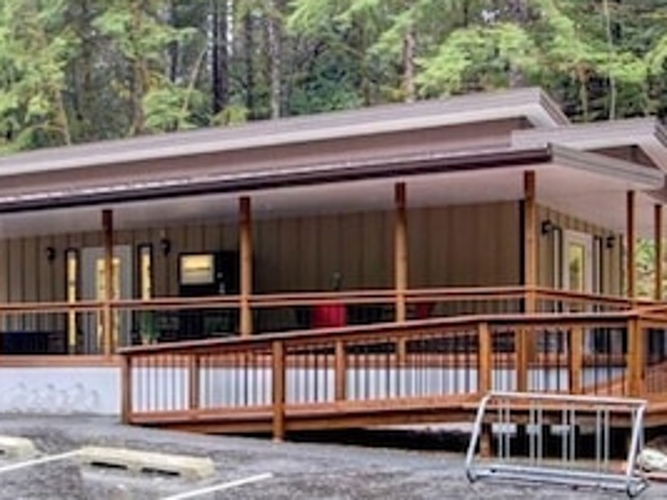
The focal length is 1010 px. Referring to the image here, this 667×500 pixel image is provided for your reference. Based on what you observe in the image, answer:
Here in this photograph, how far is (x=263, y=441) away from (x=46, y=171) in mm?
9711

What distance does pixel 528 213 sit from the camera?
11.6 m

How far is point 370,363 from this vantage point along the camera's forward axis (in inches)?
433

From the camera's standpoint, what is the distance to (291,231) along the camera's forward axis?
1578 centimetres

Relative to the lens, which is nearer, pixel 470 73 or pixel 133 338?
pixel 133 338

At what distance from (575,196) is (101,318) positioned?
7.06 meters

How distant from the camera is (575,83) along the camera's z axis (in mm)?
29631

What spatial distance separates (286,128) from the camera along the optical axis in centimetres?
1623

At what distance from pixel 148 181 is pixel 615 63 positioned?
13.0 meters

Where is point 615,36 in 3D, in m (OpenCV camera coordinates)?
(8.25, -6.18, 29.93)

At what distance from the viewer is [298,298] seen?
1283 cm

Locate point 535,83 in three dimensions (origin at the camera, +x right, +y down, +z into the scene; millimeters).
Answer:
(5177, -4199, 26104)

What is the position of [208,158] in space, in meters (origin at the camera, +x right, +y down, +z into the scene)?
(-2.08, -1.50, 17.04)

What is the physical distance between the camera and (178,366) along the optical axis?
12447 millimetres

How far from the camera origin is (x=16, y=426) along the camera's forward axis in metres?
12.1

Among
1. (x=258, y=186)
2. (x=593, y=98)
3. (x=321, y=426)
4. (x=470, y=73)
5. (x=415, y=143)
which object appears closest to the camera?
(x=321, y=426)

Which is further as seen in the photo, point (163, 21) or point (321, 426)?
point (163, 21)

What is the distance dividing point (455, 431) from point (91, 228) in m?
8.45

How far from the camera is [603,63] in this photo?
24.9 m

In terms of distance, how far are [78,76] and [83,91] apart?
46 cm

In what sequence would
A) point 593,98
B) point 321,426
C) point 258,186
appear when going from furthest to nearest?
point 593,98 > point 258,186 > point 321,426

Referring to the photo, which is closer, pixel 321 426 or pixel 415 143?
pixel 321 426

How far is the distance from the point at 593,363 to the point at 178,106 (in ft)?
61.6
